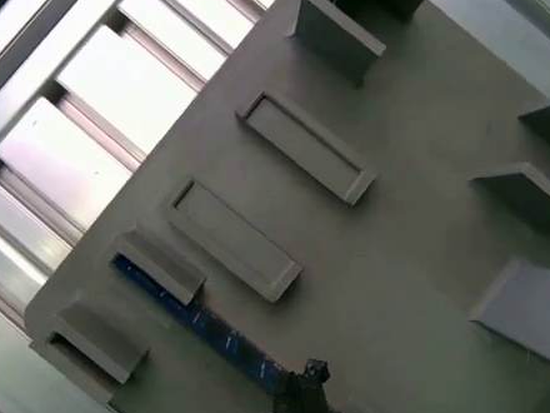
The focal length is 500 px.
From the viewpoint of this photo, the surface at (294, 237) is 8 inches away.
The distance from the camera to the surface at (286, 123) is 7 inches.
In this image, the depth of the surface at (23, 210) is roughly 8 inches.
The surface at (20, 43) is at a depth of 8 inches.
